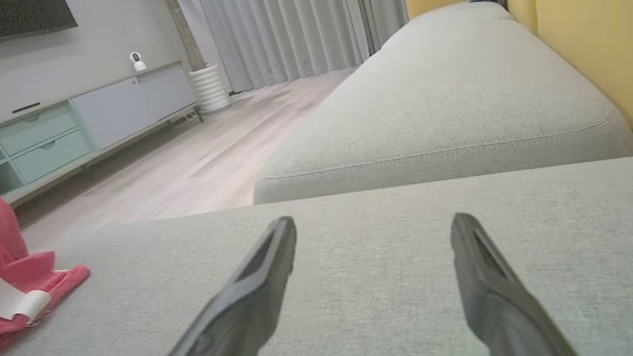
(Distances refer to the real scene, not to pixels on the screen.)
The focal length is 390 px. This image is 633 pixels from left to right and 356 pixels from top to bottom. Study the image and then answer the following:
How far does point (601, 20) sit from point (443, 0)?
2.085m

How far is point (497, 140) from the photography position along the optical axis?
18.52 inches

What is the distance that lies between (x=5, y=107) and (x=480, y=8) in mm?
2590

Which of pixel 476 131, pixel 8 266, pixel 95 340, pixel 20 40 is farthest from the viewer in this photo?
pixel 20 40

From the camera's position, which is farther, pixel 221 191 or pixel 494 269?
pixel 221 191

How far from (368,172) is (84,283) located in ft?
1.123

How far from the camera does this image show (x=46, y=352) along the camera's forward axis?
280 mm

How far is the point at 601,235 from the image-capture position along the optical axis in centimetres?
19.7

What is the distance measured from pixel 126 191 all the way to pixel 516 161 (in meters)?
2.007

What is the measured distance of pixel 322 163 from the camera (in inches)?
22.61

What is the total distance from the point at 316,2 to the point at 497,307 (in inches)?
151.25

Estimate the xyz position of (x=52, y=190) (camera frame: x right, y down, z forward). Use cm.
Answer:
(-162.9, 8.2, 259.7)

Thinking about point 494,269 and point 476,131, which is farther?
point 476,131

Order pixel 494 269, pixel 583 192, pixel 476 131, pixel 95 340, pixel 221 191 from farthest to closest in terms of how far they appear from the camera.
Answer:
pixel 221 191 → pixel 476 131 → pixel 95 340 → pixel 583 192 → pixel 494 269

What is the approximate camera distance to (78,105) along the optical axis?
2.330 m

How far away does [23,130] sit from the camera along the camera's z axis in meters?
2.078

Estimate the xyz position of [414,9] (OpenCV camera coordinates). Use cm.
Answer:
(65.4, -112.6, 256.7)

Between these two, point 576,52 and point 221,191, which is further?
point 221,191

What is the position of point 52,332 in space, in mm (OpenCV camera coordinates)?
(-195, 115, 303)

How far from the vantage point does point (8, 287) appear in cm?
32.0

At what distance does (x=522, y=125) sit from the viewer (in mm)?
467

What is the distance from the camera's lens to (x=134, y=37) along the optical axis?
3.217 meters

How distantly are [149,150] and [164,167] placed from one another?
623 millimetres
